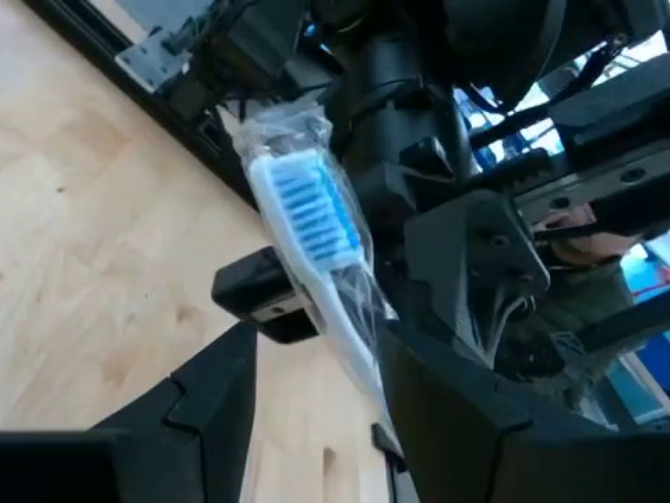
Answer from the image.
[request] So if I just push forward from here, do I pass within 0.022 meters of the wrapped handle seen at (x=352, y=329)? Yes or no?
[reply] yes
